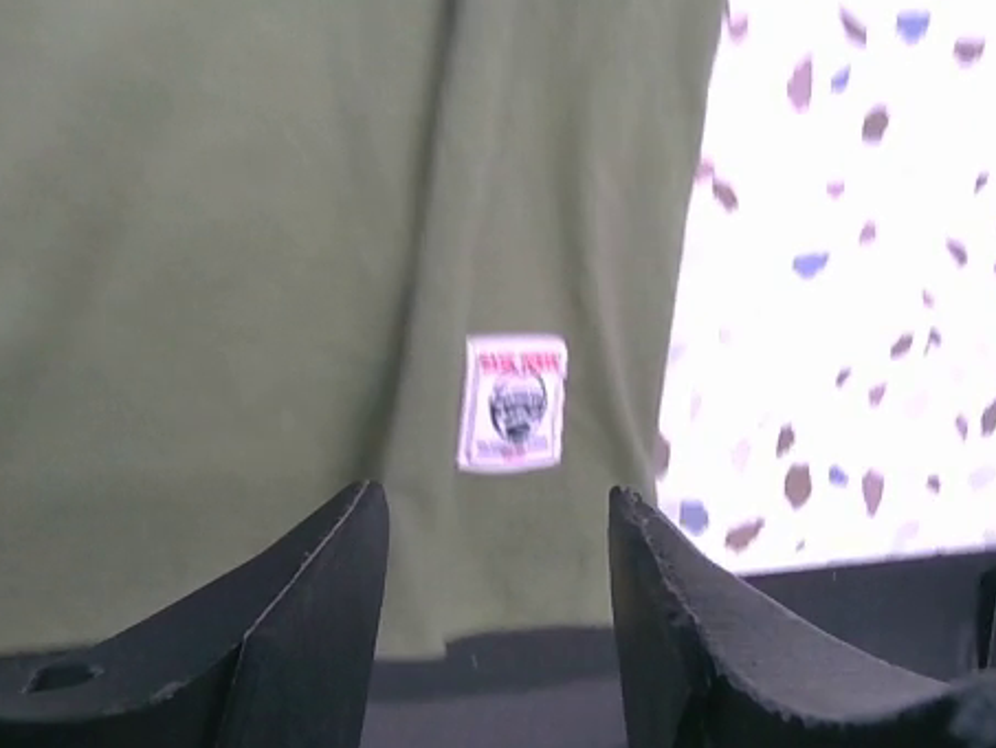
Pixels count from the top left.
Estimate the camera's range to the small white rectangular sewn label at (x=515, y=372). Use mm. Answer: approximately 287 millimetres
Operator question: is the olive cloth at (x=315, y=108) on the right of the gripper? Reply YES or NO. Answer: NO
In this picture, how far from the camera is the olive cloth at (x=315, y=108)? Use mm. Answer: approximately 249 millimetres
